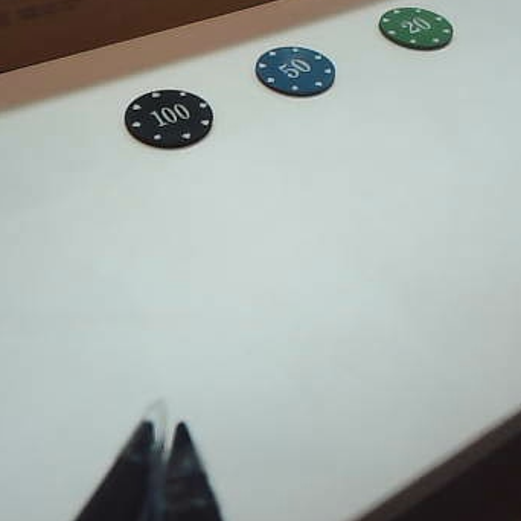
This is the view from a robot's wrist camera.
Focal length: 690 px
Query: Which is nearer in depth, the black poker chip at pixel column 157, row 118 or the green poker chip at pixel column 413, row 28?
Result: the black poker chip
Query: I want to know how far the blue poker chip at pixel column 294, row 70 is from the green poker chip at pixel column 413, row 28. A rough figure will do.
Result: ~8 centimetres
